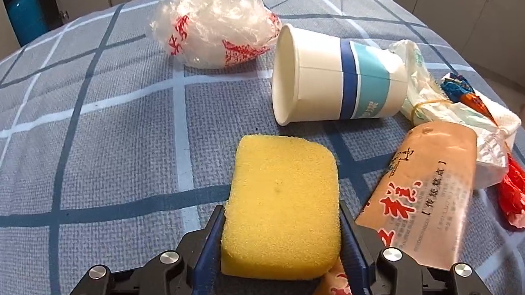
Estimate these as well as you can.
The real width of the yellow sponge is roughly 5 cm.
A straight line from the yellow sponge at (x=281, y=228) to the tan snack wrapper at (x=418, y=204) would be 7 cm long.
